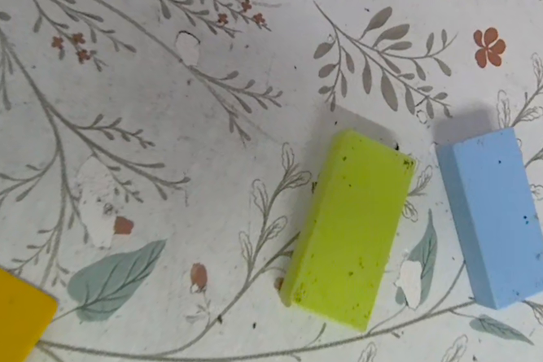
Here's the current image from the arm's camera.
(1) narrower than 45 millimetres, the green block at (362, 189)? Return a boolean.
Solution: True
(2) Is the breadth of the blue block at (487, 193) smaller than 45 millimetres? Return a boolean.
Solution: True
